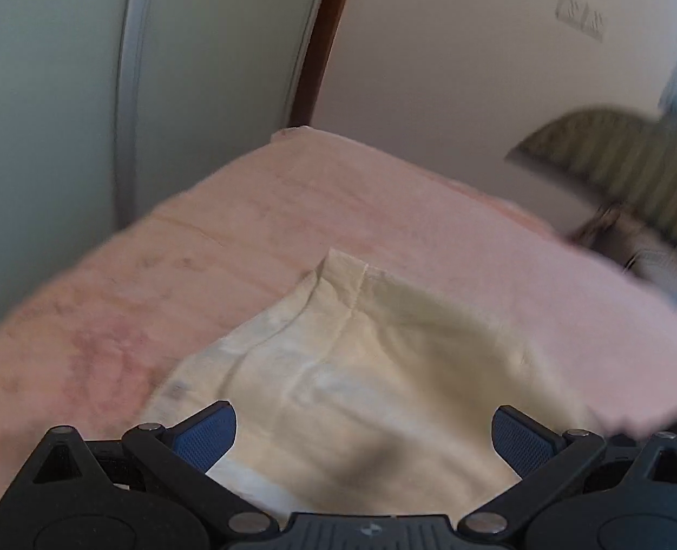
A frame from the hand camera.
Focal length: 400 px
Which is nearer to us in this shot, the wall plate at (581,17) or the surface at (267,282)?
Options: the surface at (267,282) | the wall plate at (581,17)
the surface at (267,282)
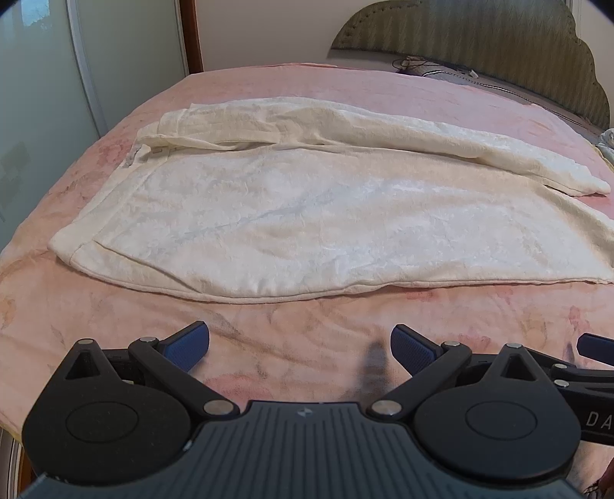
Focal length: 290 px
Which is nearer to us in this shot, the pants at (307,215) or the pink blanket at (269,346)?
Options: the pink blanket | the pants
the pink blanket
